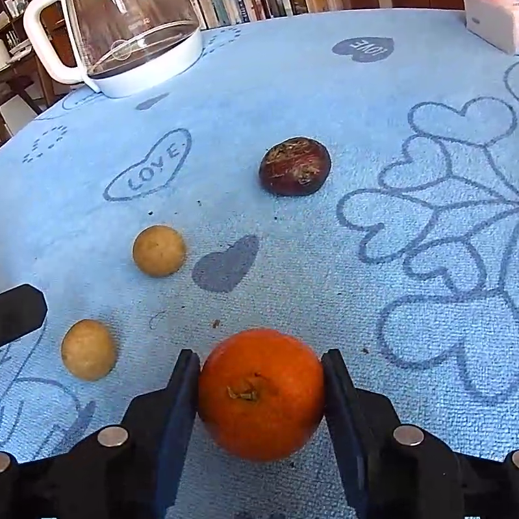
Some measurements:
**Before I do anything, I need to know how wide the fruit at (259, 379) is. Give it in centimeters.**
~3.5 centimeters

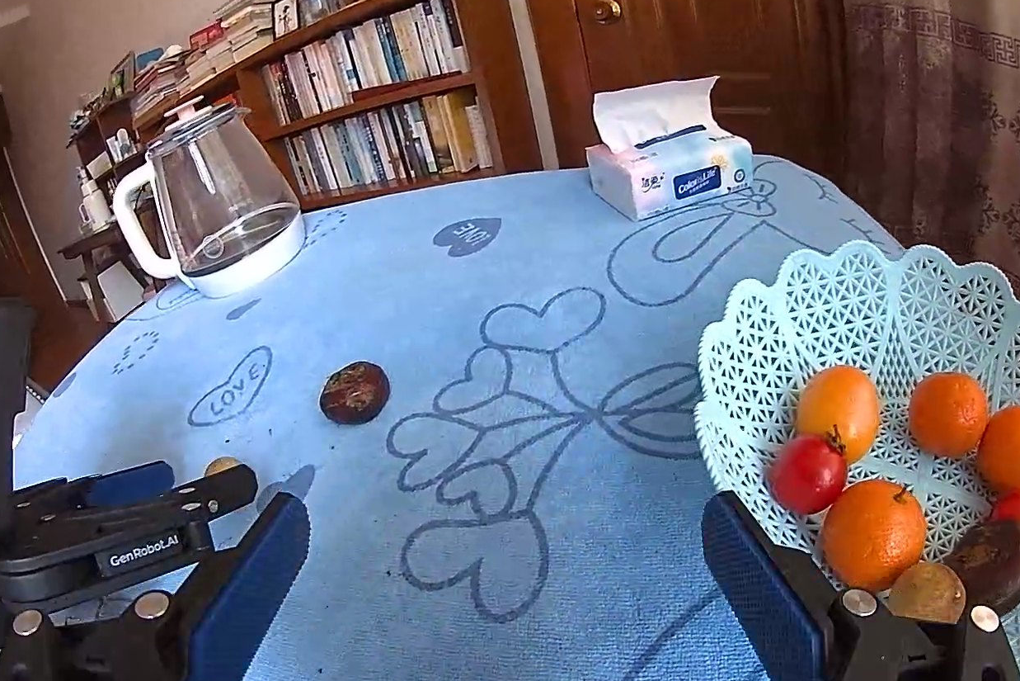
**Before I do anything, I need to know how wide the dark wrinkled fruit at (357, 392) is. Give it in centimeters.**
~3.8 centimeters

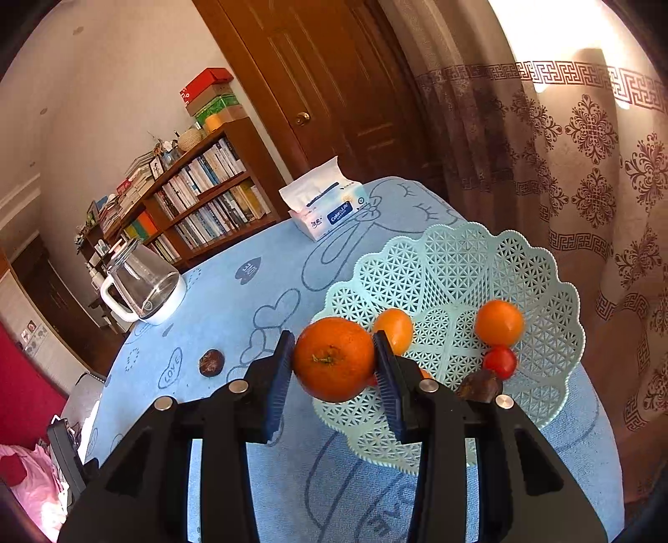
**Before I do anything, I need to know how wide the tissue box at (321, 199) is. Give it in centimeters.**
~12.3 centimeters

